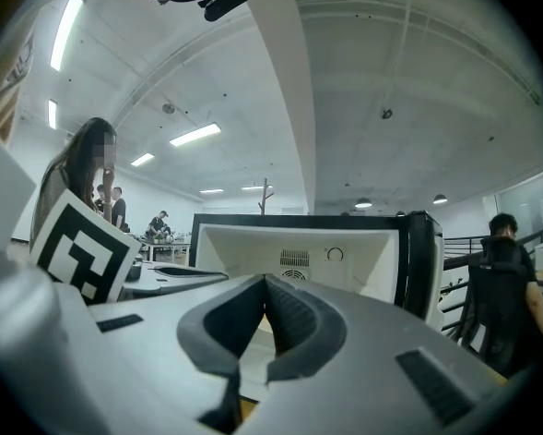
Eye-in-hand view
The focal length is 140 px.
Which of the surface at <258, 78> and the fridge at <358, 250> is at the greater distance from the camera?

the surface at <258, 78>

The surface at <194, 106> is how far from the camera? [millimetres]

2088 mm

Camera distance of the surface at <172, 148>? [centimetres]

334 cm

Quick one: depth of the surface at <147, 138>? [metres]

2.76 m

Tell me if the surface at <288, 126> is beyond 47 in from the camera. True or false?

true

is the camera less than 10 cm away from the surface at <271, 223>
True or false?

false

